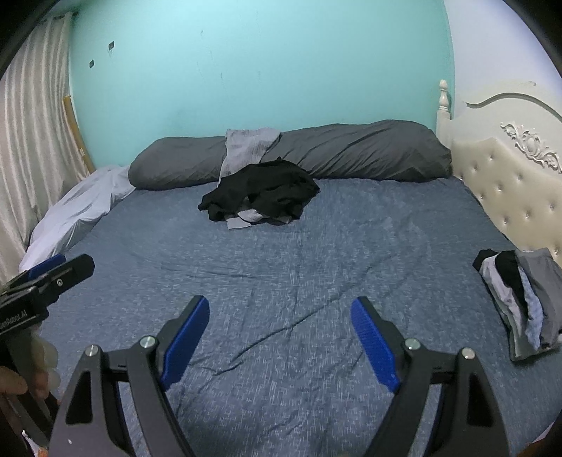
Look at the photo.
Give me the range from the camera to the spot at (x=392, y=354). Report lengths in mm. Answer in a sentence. The spot at (x=392, y=354) appears at a camera distance of 70 mm.
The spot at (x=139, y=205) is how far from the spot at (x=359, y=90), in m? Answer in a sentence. In the real scene, the spot at (x=359, y=90) and the spot at (x=139, y=205) are separated by 1.339 m, point to point.
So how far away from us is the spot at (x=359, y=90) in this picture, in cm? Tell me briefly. The spot at (x=359, y=90) is at a depth of 90.1 cm.
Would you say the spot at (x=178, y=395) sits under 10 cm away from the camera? No
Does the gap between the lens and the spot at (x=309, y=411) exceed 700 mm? No
